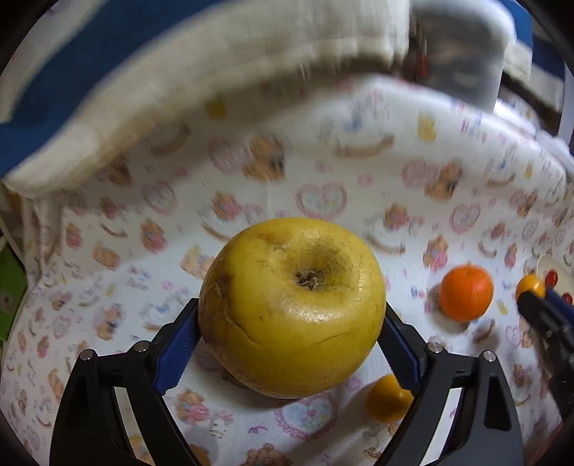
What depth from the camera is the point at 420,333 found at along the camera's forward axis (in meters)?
0.129

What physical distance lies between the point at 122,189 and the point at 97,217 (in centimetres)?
6.0

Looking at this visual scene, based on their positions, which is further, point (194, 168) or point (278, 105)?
point (194, 168)

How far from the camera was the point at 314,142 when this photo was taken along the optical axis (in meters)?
0.122

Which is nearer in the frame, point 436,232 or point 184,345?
point 184,345

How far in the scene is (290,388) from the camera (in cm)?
7.1

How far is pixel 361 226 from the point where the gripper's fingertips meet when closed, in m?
0.079

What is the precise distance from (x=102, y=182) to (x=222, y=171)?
0.129m

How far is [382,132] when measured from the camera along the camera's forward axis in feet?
0.363

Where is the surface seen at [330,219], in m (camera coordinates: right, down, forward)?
(0.033, -0.015, 0.160)

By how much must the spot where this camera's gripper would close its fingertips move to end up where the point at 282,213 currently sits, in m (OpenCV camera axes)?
(-0.002, -0.054, 0.029)

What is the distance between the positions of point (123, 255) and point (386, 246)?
0.252 meters

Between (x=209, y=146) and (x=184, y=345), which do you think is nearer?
(x=184, y=345)

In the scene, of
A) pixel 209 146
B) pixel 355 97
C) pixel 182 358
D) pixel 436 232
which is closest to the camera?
pixel 182 358

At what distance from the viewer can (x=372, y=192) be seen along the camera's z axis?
0.463ft

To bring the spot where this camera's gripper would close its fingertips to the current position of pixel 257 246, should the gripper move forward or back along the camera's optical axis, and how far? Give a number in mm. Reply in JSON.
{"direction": "back", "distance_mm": 46}

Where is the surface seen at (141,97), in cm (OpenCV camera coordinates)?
(-6.7, -6.6, 7.0)

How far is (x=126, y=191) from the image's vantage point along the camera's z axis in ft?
0.502

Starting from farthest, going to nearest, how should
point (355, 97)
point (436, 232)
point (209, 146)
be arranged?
point (436, 232)
point (209, 146)
point (355, 97)

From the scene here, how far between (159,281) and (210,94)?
0.515ft

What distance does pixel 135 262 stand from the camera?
0.183m

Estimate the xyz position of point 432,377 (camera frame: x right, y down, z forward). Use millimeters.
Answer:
(49, 46, 50)

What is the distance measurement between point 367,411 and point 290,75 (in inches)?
7.79

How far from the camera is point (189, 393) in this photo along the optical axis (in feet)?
0.342

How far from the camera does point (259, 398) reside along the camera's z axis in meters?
0.106

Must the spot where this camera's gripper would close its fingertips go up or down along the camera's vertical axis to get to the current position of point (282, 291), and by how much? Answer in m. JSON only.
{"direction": "up", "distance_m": 0.017}

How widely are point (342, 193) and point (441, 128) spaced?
0.084m
